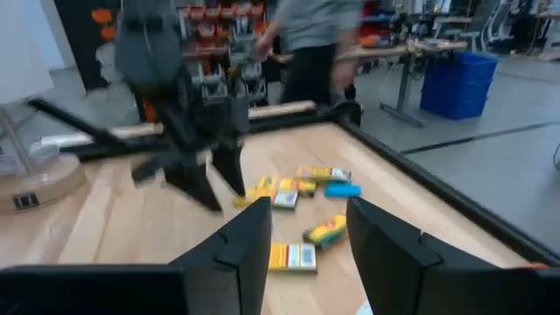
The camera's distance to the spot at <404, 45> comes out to 2.54 m.
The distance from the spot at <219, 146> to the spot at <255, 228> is 0.32 m.
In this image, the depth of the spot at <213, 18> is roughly 1.99 m.
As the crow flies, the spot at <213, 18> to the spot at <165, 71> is 1.98 m.
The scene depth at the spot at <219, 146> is 0.38 m.
